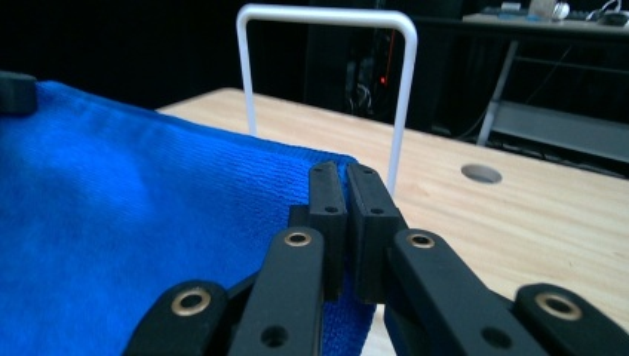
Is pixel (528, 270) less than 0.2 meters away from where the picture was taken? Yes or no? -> no
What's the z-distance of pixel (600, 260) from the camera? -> 29.1 centimeters, roughly.
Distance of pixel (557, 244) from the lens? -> Estimated at 30.8 centimeters.
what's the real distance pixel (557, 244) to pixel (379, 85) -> 187.3 centimeters or so.
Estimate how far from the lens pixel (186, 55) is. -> 138.1 centimeters, roughly.
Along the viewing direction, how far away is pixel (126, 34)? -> I'd say 115.0 centimeters.
